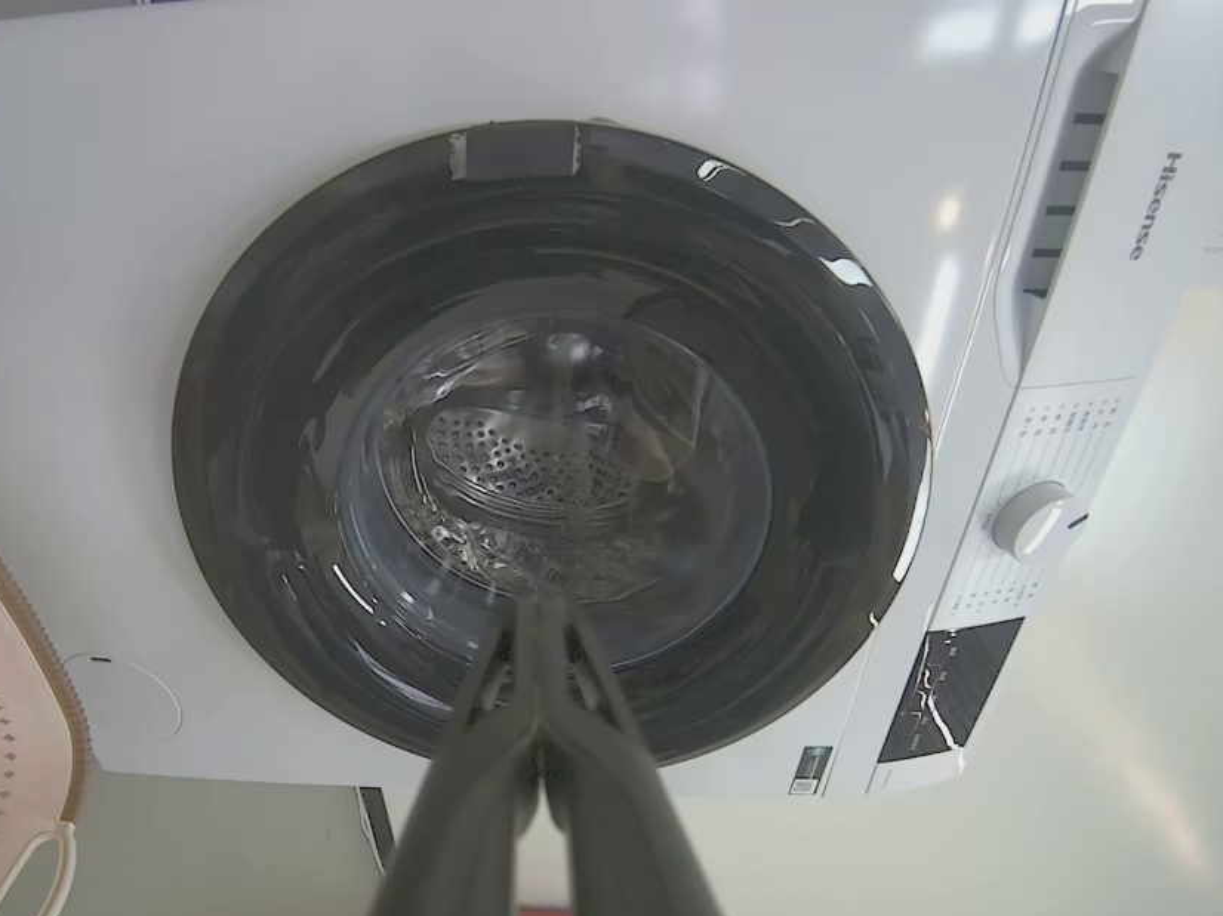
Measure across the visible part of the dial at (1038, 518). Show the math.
Actual span: about 5.6 cm
Endpoints: (1010, 554), (1064, 486)
Span in pixels = sqrt((1064 - 1010)^2 + (554 - 486)^2) = 87 px
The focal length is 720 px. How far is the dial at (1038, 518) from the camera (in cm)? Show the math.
Depth = focal length * actual span / span in pixels = 720 * 5.6 / 87 = 46.3 cm
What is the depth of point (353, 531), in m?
0.535
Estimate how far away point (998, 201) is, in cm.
38.1
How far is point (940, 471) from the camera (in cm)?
47.2
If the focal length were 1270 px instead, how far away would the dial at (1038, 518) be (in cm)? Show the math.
Depth = focal length * actual span / span in pixels = 1270 * 5.6 / 87 = 81.7 cm
